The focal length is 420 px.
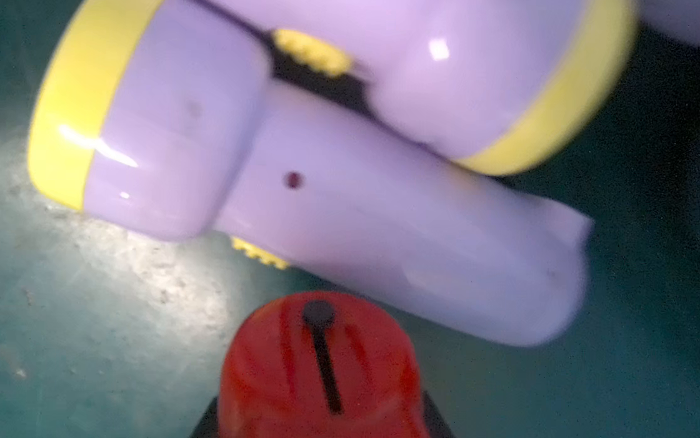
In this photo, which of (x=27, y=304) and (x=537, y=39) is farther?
(x=27, y=304)

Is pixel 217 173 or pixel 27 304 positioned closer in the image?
pixel 217 173

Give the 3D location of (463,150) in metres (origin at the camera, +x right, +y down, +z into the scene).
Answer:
(0.022, -0.013, 0.087)

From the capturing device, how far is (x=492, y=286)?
97 millimetres

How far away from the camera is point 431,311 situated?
101 mm

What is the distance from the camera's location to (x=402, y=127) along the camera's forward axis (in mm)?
87

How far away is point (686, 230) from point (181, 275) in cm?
16.2

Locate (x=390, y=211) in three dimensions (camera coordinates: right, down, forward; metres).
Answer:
(0.008, -0.002, 0.087)

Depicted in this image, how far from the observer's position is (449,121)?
0.08 m

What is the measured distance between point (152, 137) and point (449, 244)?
0.06 metres

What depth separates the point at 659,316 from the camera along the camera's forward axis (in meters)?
0.16

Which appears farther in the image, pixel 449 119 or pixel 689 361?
pixel 689 361

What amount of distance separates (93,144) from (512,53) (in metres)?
0.07

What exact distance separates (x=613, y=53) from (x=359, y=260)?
58mm

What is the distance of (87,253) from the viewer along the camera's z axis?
114 mm

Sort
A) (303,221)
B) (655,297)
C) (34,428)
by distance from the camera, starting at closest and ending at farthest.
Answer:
(303,221) < (34,428) < (655,297)

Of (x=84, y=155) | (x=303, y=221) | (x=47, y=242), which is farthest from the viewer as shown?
(x=47, y=242)

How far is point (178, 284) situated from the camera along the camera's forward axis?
4.83 inches

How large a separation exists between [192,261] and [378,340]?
0.07 meters

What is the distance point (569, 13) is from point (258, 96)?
0.06m

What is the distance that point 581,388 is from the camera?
0.17m

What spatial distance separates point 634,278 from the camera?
0.15 meters

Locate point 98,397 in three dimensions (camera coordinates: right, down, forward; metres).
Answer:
(-0.082, 0.053, 0.131)
